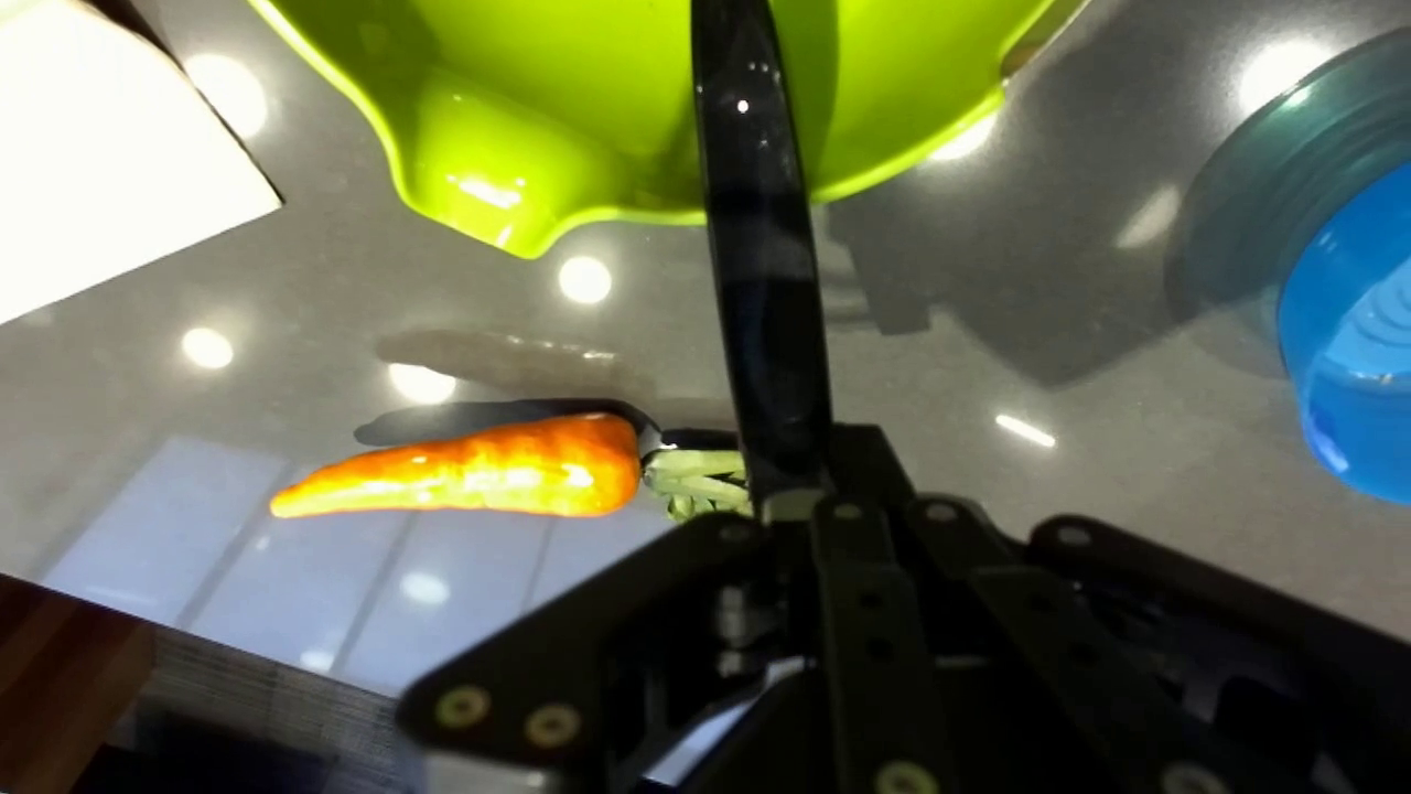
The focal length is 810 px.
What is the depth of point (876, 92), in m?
0.176
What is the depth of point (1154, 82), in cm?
23.3
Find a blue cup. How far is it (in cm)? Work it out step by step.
Pixel: (1345, 301)
Edge pixels: (1343, 206), (1343, 479)
Size in the image = 479 − 206 = 273 px
Real size ≈ 8.4 cm
Depth = focal length × real size ÷ size in the image = 810 × 8.4 ÷ 273 = 24.9 cm
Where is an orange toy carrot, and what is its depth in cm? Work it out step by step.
Pixel: (556, 467)
Edge pixels: (329, 465), (639, 464)
Size in the image = √((639 − 329)² + (465 − 464)²) = 310 px
Real size ≈ 11.7 cm
Depth = focal length × real size ÷ size in the image = 810 × 11.7 ÷ 310 = 30.6 cm
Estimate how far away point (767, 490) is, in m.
0.154
